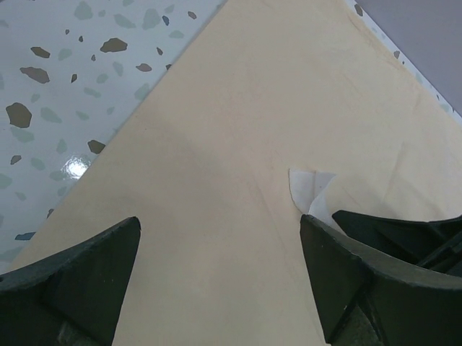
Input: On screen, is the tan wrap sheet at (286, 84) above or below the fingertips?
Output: The tan wrap sheet at (286, 84) appears above the fingertips in the picture.
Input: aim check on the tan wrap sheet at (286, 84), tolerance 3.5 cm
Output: no
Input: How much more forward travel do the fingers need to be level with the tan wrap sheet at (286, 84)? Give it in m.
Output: The tan wrap sheet at (286, 84): 0.225 m.
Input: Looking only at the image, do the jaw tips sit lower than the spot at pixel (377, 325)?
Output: No.
